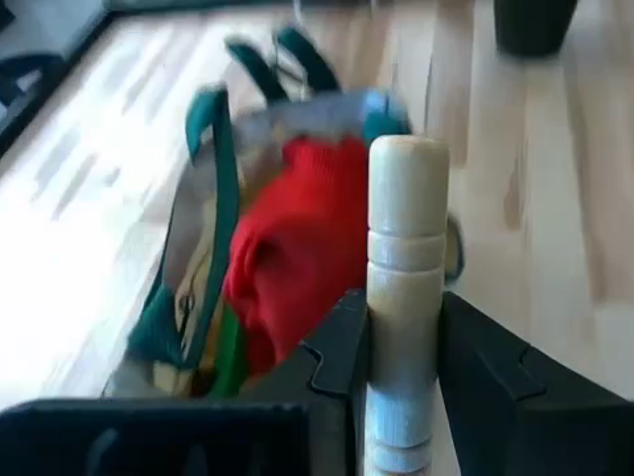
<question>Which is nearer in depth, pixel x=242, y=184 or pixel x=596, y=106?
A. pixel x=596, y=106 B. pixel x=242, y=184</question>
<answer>B. pixel x=242, y=184</answer>
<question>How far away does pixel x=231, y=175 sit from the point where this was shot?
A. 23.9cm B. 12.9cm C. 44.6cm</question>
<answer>A. 23.9cm</answer>
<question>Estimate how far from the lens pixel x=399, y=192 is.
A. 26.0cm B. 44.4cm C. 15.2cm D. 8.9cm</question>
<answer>D. 8.9cm</answer>
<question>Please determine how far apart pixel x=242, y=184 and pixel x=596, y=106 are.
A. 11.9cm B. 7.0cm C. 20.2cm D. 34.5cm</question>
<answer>D. 34.5cm</answer>
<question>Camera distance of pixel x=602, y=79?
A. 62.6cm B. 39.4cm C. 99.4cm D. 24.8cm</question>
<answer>B. 39.4cm</answer>
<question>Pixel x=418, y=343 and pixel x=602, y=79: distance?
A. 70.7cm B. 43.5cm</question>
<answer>B. 43.5cm</answer>
